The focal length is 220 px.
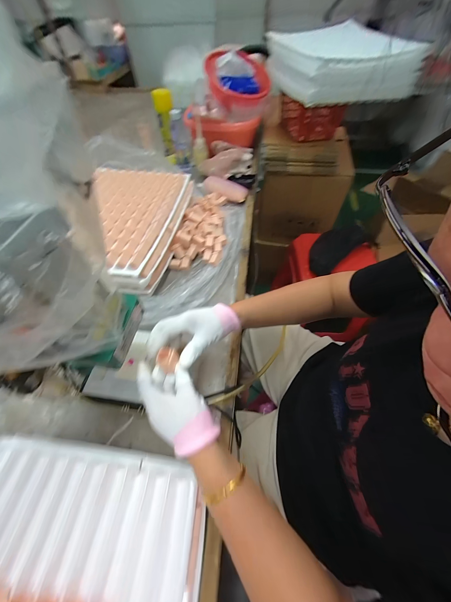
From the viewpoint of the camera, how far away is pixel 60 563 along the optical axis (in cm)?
25.9

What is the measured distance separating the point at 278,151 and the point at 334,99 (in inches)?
8.01

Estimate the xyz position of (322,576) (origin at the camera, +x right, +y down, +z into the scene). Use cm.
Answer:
(9.7, 27.5, 22.1)

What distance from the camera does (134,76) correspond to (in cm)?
165.9

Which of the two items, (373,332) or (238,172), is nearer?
(373,332)

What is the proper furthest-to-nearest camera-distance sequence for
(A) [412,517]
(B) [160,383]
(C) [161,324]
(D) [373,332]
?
(C) [161,324] → (B) [160,383] → (D) [373,332] → (A) [412,517]

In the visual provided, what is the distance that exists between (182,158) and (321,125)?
515 millimetres

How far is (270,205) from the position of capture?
898 mm

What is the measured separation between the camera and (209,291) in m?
0.525

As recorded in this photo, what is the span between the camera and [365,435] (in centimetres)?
23.2

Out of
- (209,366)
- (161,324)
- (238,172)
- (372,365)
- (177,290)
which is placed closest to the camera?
(372,365)

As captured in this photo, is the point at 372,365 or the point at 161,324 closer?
the point at 372,365

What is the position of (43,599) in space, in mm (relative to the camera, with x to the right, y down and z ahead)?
(-197, 324, 240)

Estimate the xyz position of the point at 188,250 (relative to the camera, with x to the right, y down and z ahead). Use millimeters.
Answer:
(-96, -134, 584)

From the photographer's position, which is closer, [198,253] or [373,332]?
[373,332]

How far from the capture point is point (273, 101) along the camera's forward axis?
0.749 m

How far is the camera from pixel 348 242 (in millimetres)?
787

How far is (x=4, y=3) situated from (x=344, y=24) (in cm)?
129.2

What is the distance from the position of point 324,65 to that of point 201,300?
25.11 inches

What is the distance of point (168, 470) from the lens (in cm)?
30.2

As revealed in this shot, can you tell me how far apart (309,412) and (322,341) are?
0.727 feet

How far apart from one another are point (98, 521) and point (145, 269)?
1.318 feet

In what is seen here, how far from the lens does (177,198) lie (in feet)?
1.939
